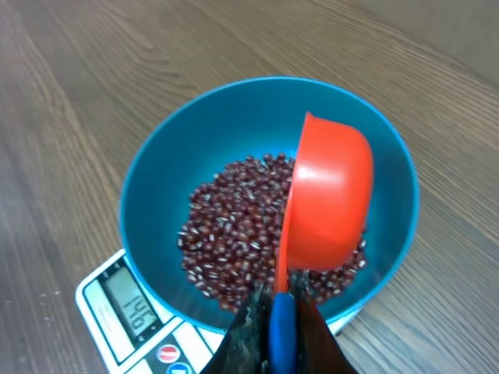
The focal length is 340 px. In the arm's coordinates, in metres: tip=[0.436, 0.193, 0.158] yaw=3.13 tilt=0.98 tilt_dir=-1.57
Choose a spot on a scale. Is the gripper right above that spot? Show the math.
Scale: at (150, 343)
Spot straight below the gripper: (294, 358)
Offset right in the image ≈ -0.100 m
Offset up in the image ≈ 0.007 m
Image right, in the arm's axes = (cos(yaw), sin(yaw)) = (cos(3.13), sin(3.13)) = (-1.000, 0.012)
Image up, in the arm's axes = (-sin(yaw), cos(yaw)) = (-0.012, -1.000)
Move = offset right × image right + offset up × image up = -0.100 × (-1.000, 0.012) + 0.007 × (-0.012, -1.000) = (0.100, -0.008) m
Goal = tip + move = (0.436, 0.193) + (0.100, -0.008) = (0.536, 0.185) m
Length of the move = √(0.100² + (-0.008)²) = 0.100 m
Lined up (within 0.02 m)? 0.100 ≥ 0.02, so no
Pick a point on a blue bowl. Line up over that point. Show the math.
Blue bowl: at (242, 121)
Spot straight below the gripper: (294, 358)
Offset right in the image ≈ -0.039 m
Offset up in the image ≈ 0.155 m
Image right, in the arm's axes = (cos(yaw), sin(yaw)) = (cos(3.13), sin(3.13)) = (-1.000, 0.012)
Image up, in the arm's axes = (-sin(yaw), cos(yaw)) = (-0.012, -1.000)
Move = offset right × image right + offset up × image up = -0.039 × (-1.000, 0.012) + 0.155 × (-0.012, -1.000) = (0.037, -0.155) m
Goal = tip + move = (0.436, 0.193) + (0.037, -0.155) = (0.473, 0.038) m
Length of the move = √(0.037² + (-0.155)²) = 0.159 m
Lined up to begin with (within 0.02 m)? 0.159 ≥ 0.02, so no
